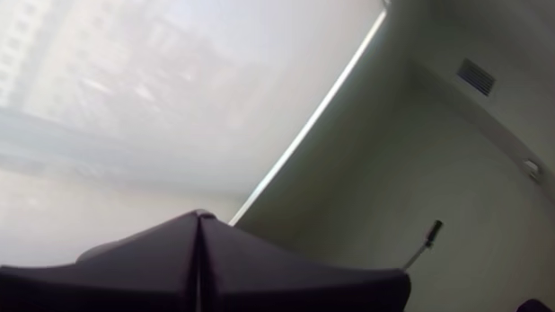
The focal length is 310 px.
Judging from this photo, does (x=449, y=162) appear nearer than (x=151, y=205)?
No

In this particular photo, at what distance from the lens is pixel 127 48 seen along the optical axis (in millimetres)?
599

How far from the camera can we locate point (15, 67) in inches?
17.37

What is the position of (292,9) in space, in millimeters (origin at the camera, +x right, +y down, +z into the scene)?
(62, -425, 844)

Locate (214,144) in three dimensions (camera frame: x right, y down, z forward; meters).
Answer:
(-0.208, -0.038, 1.007)

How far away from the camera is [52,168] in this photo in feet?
2.119

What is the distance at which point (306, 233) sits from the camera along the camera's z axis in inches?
82.82

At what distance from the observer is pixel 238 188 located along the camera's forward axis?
1.283 meters

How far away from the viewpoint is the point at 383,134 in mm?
2010

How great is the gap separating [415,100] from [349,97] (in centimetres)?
77.2

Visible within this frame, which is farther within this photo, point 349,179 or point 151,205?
point 349,179

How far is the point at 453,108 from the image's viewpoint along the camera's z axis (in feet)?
6.005

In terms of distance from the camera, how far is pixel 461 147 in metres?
1.770

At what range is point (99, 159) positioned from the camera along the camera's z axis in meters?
0.737

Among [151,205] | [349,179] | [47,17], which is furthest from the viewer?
[349,179]

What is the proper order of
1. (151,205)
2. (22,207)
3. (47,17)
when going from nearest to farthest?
(47,17) < (22,207) < (151,205)

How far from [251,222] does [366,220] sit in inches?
32.71

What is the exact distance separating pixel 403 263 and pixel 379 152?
735 mm

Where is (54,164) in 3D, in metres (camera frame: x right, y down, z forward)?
(-0.564, 0.029, 0.643)

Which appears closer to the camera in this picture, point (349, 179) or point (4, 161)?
point (4, 161)

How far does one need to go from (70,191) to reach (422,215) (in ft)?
6.142

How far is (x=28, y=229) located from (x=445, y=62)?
223.8 centimetres

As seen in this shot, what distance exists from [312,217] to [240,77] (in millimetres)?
1423
